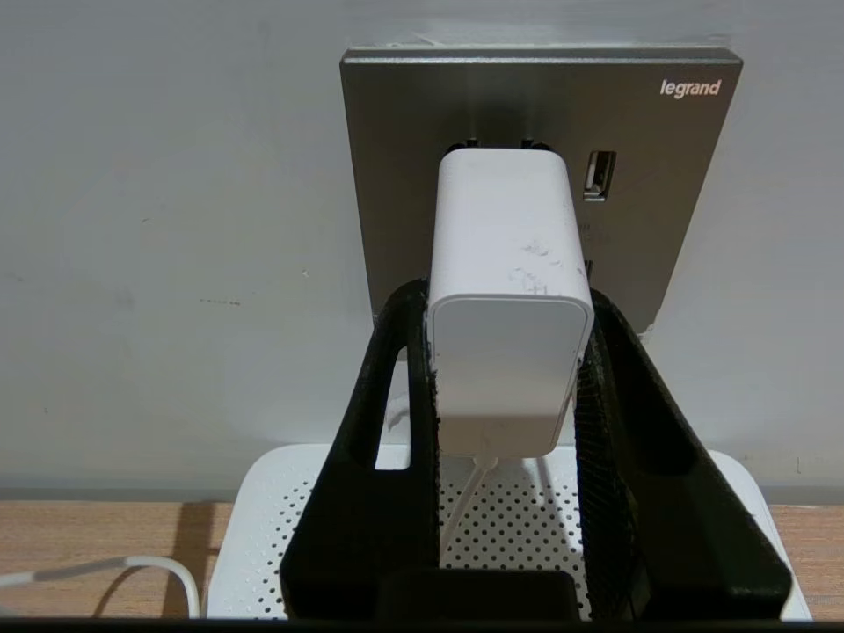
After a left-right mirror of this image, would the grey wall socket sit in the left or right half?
left

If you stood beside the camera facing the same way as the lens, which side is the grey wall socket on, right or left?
right

